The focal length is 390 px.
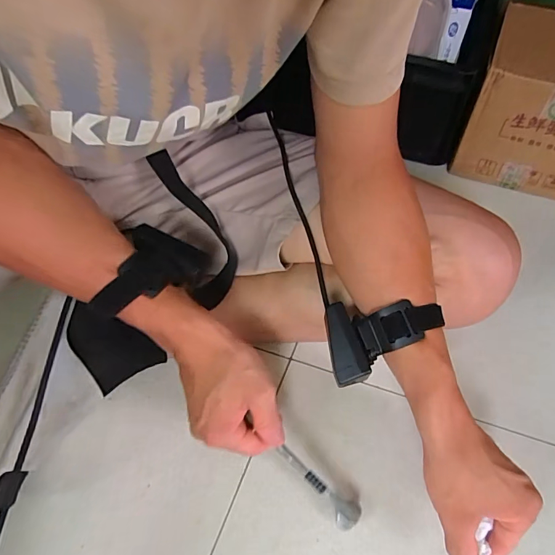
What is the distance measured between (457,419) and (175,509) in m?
0.27

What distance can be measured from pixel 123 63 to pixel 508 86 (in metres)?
0.44

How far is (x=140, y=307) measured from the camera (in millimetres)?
327

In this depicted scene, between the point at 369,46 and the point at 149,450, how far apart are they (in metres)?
0.41

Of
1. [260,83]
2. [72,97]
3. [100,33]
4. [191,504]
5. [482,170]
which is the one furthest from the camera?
[482,170]

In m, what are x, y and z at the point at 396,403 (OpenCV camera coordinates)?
(0.130, 0.136, 0.405)

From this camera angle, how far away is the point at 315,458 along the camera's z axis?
388mm

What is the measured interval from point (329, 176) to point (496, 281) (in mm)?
193

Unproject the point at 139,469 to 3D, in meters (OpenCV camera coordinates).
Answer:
(-0.132, 0.190, 0.404)

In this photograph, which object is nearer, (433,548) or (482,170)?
(433,548)

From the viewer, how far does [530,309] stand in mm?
468

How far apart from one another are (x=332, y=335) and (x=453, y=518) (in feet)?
0.56

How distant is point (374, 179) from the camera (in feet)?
1.09

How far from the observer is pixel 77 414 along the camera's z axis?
1.268ft

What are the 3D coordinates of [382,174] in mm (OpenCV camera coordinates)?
(92, -87, 330)

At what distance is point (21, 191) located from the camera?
11.61 inches

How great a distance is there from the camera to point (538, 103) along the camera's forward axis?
0.45 m

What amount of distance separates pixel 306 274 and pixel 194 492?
23.6 centimetres

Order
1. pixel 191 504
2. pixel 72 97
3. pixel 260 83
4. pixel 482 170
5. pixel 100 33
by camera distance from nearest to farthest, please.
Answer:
pixel 100 33 < pixel 72 97 < pixel 260 83 < pixel 191 504 < pixel 482 170

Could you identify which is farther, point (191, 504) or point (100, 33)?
point (191, 504)

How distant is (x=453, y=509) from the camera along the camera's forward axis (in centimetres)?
27.6

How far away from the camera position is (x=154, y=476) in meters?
0.40
